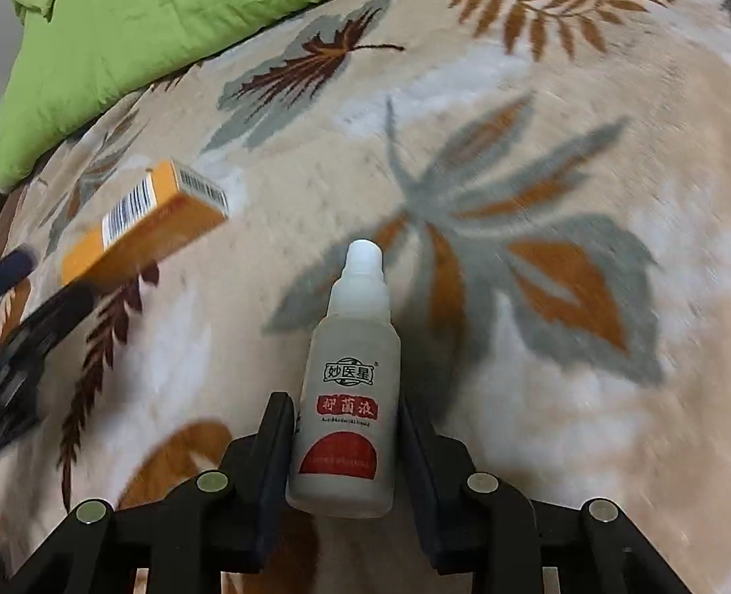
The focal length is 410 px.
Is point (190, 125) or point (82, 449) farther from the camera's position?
point (190, 125)

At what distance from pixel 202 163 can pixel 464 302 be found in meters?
0.204

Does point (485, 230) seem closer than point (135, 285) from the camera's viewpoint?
Yes

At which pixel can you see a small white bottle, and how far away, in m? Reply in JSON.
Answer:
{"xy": [350, 391], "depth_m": 0.104}

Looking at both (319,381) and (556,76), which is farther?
(556,76)

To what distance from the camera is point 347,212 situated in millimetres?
180

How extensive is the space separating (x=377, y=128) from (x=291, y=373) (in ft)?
0.409

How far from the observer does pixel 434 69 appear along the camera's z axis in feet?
0.636

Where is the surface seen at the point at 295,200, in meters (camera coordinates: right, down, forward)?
(-0.035, -0.048, 0.197)

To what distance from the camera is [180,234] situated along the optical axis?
0.205m

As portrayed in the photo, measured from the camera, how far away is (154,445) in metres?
0.172

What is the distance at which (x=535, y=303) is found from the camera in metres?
0.130

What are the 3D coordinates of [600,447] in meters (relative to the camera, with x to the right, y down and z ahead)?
(0.071, 0.045, 0.102)

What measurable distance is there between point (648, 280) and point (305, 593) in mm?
159

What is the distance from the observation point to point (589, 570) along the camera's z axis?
0.170 feet

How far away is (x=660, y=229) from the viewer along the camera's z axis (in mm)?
116

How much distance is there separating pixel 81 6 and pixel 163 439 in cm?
48.9

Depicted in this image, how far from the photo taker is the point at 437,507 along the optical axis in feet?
0.235
